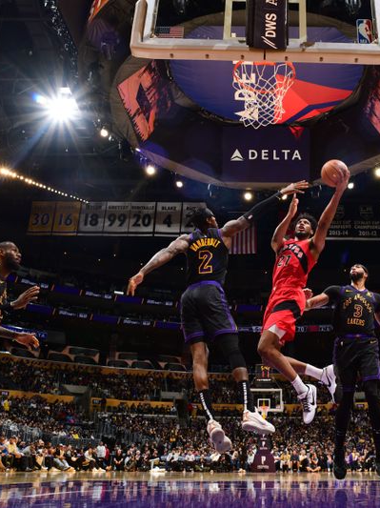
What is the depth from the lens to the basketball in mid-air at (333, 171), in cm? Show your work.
Opposite edges: (320, 173), (349, 173)
True size parallel to the image plane: about 29.7 cm
Size in pixels = 349 - 320 = 29 px
Focal length: about 480 px
Distance = focal length * true size / size in pixels = 480 * 29.7 / 29 = 491.6 cm
